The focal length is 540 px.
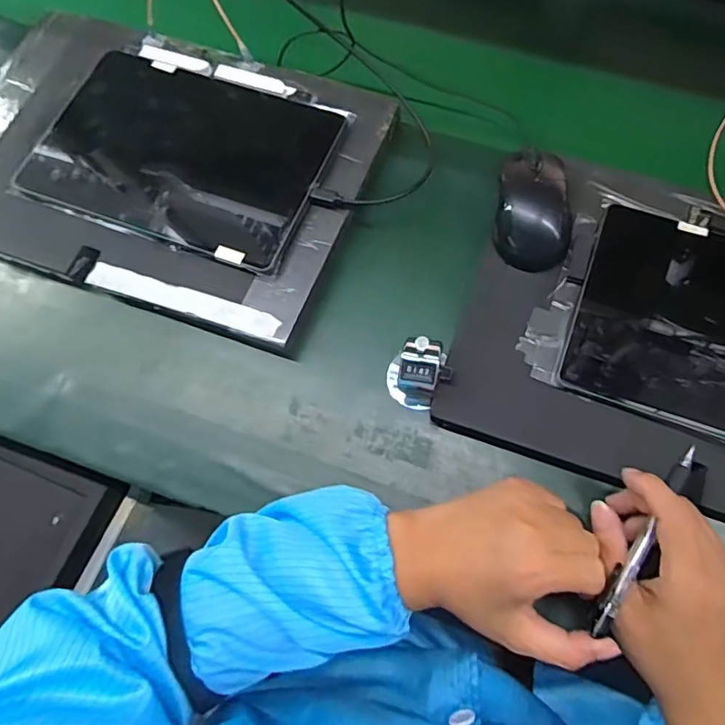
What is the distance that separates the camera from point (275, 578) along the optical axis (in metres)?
0.37

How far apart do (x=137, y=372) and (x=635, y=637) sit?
1.366ft

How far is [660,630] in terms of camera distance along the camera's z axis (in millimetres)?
319

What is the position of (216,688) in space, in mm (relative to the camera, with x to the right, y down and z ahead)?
(-88, 204, 373)

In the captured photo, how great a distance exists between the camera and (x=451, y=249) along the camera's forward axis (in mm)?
498

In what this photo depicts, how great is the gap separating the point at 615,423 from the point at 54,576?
19.48 inches

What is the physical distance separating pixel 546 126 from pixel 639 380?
0.45 metres

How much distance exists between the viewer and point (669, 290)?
0.80 meters

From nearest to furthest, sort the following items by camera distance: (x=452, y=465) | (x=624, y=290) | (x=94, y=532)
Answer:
(x=452, y=465) < (x=94, y=532) < (x=624, y=290)

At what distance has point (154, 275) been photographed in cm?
47.6

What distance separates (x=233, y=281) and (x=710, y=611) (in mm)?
408

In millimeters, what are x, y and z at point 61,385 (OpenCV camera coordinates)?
(-242, 16, 483)

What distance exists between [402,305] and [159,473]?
9.30 inches

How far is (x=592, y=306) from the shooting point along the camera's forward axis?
0.90m

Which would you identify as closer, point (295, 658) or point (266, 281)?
point (295, 658)

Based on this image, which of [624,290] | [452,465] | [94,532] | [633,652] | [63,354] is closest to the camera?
[633,652]

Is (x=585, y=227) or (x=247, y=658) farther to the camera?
(x=585, y=227)

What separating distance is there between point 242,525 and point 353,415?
0.11 meters

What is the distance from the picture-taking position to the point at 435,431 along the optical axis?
1.420 feet

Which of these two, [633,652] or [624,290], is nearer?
[633,652]

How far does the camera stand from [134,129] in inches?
19.66

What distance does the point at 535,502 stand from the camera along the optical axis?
0.34 m

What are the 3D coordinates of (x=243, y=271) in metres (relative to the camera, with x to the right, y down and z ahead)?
(-0.096, -0.078, 0.466)
